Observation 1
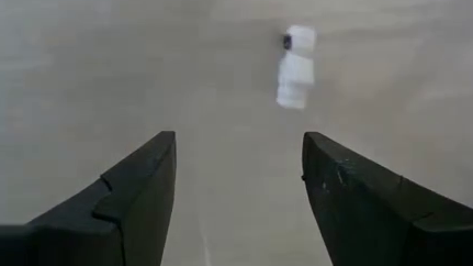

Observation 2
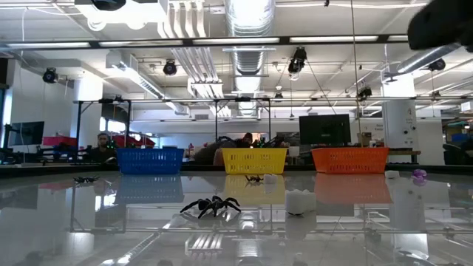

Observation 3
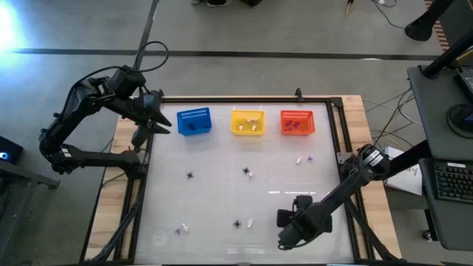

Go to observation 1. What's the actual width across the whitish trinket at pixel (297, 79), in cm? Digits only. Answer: 1.6
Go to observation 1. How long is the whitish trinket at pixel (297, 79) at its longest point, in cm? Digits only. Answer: 3.8
